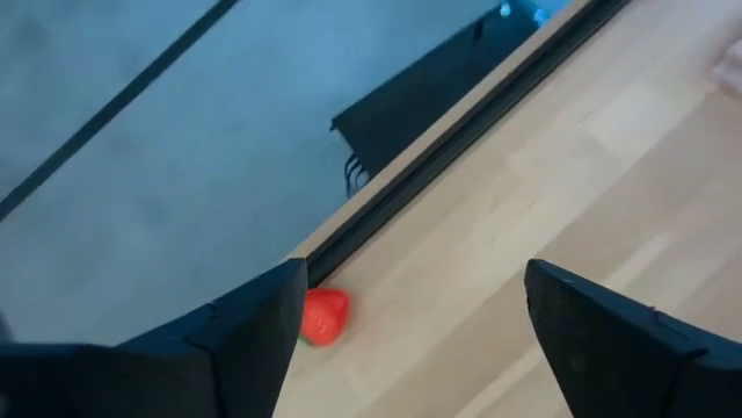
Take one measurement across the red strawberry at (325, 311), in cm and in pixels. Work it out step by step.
True span ≈ 4.1 cm
Opposite edges: (321, 345), (329, 289)
Span in pixels = sqrt((329 - 321)^2 + (345 - 289)^2) = 57 px
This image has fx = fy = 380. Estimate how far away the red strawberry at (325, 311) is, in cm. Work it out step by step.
Distance = focal length * true span / span in pixels = 380 * 4.1 / 57 = 27.3 cm
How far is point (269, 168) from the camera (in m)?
1.260
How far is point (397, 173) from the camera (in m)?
0.316
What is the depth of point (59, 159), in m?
1.377
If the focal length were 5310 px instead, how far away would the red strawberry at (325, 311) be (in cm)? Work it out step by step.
Distance = focal length * true span / span in pixels = 5310 * 4.1 / 57 = 381.9 cm
